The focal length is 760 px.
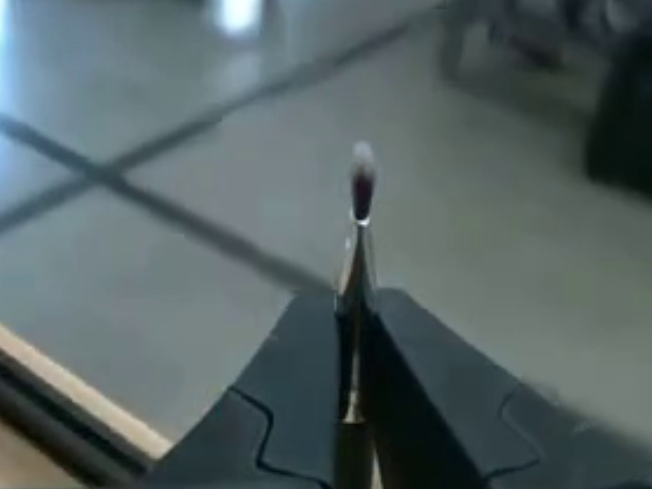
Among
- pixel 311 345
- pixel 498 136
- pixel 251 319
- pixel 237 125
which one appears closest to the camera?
pixel 311 345

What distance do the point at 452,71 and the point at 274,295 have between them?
5.114ft

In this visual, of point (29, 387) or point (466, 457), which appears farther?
point (29, 387)

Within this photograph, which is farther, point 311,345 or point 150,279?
point 150,279

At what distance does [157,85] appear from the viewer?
8.216 feet

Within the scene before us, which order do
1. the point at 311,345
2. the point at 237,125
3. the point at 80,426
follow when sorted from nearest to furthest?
the point at 311,345
the point at 80,426
the point at 237,125

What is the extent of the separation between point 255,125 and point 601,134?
3.530ft

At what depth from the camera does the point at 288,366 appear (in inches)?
3.17

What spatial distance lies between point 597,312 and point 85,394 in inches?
66.82

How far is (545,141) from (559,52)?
0.82 metres

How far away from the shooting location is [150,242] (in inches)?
72.48

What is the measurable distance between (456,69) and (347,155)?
903mm

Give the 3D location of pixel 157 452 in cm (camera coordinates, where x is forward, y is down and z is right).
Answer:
(33.8, 9.1, -7.5)

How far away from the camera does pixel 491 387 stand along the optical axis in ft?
0.25

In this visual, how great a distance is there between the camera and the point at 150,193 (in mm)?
2006

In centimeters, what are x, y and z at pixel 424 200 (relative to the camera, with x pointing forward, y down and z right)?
(216.6, -12.8, 27.5)

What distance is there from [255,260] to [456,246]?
0.54m

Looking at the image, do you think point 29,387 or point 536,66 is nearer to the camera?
point 29,387

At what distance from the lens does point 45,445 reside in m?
0.35

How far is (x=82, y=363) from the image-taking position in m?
1.50

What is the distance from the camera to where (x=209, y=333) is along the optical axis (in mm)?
1622

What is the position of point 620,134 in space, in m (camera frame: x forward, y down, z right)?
(2.332, -0.336, 0.892)

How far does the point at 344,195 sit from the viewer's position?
2.13m
